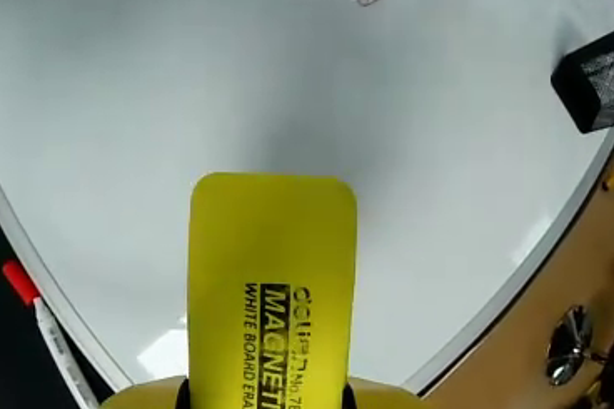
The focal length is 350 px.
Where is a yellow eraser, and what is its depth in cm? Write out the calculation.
Position in the image: (274, 237)
Edges: (189, 338), (347, 338)
Apparent span = 347 − 189 = 158 px
Physical span ≈ 4.1 cm
Distance = focal length × physical span / apparent span = 350 × 4.1 / 158 = 9.1 cm
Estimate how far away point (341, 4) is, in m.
0.24
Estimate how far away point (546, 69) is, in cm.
24.6
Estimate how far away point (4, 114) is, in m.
0.22
